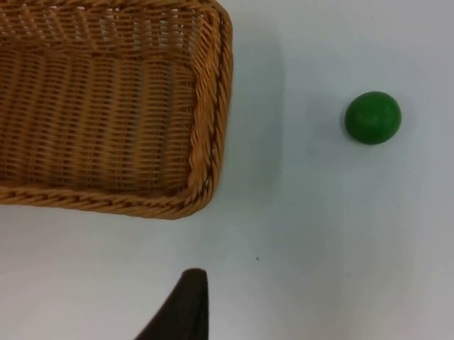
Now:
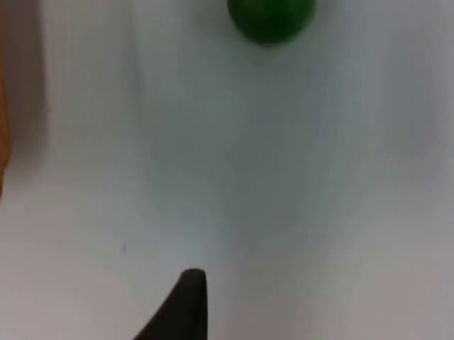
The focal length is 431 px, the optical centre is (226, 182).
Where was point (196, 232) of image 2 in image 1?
[309, 259]
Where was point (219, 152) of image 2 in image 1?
[329, 207]
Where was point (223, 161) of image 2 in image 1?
[332, 213]
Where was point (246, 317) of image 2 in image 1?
[342, 330]
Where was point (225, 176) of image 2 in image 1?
[333, 223]
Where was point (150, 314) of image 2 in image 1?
[270, 315]
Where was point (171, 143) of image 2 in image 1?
[297, 197]
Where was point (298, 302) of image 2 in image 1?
[383, 324]
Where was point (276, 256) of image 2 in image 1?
[367, 285]
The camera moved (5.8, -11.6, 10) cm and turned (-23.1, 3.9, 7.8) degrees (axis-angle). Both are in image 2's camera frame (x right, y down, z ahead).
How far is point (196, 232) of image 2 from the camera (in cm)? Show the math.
Match in image 1: (309, 259)
Lens distortion: small
With the camera's turn undone = (309, 259) rotated by (23.1, -3.9, -7.8) degrees = (277, 73)
Disparity in y = 73 - 232 = -159 px
Pixels from centre = 73 - 182 = -109 px
Depth = (focal length * move down - pixels from centre * move ahead) / disparity = (431 * (-11.6) - (-109) * 10) / (-159) = (-4999.6 - (-1090)) / (-159) = -3909.6 / (-159) = 24.6 cm
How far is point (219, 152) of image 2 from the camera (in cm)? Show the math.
Match in image 1: (329, 207)
Lens distortion: small
With the camera's turn undone = (329, 207) rotated by (23.1, -3.9, -7.8) degrees = (294, 15)
Disparity in y = 15 - 152 = -137 px
Pixels from centre = 15 - 182 = -167 px
Depth = (focal length * move down - pixels from centre * move ahead) / disparity = (431 * (-11.6) - (-167) * 10) / (-137) = (-4999.6 - (-1670)) / (-137) = -3329.6 / (-137) = 24.3 cm
